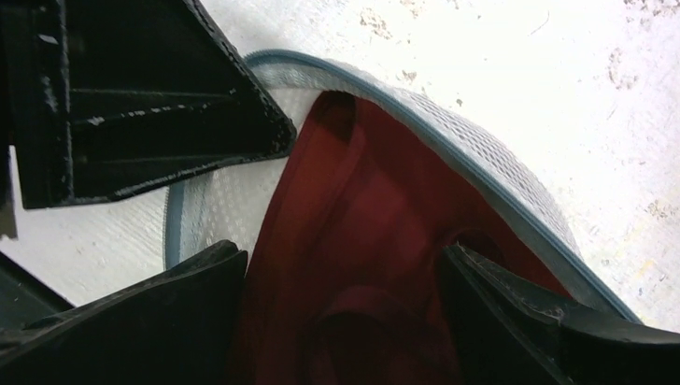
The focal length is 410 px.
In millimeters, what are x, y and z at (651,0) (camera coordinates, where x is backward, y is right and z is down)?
(-242, 190, -117)

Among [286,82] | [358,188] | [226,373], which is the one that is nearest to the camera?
[226,373]

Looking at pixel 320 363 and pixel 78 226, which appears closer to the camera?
pixel 320 363

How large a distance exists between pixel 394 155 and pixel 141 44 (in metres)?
0.094

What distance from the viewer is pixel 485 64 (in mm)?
235

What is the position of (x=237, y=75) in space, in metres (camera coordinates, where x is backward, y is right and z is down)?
(-0.123, -0.031, -0.035)

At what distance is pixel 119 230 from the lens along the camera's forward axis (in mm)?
221

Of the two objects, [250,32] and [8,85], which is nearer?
[8,85]

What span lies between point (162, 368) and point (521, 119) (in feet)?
0.732

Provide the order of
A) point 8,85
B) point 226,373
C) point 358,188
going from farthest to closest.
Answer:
point 358,188 > point 226,373 > point 8,85

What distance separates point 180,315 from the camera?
9.7cm

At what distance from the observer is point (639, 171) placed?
9.48 inches

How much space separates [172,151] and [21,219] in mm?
156

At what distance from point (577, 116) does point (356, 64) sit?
136 millimetres

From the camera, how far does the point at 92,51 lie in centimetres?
9.5

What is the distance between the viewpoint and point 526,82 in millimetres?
236

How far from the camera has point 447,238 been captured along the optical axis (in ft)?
0.509

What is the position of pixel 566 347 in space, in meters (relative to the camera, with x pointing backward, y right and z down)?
(-0.066, 0.038, 0.026)

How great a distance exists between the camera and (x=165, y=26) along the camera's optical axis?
4.03 inches

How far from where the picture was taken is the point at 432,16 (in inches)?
9.17

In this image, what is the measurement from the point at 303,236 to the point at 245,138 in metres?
0.043

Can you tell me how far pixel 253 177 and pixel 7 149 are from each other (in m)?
0.141

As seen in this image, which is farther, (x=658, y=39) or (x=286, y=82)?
(x=658, y=39)
